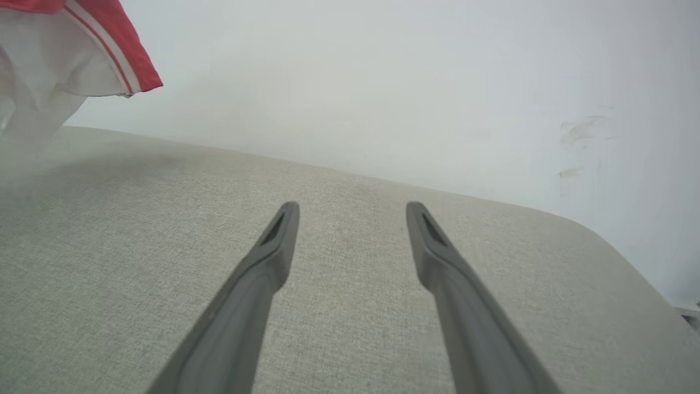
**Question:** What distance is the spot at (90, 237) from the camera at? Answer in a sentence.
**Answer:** The camera is separated from the spot at (90, 237) by 24.8 cm.

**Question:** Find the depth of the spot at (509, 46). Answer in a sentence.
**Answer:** The distance from the camera to the spot at (509, 46) is 48.4 cm.

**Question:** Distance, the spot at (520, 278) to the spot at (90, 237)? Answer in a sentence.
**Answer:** The distance of the spot at (520, 278) from the spot at (90, 237) is about 43.5 cm.

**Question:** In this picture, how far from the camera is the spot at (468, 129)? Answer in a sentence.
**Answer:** The camera is separated from the spot at (468, 129) by 56.3 cm.

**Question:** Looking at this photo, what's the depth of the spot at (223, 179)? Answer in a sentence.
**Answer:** Relative to the camera, the spot at (223, 179) sits at a depth of 37.2 cm.

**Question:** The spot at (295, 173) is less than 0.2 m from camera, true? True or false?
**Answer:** False

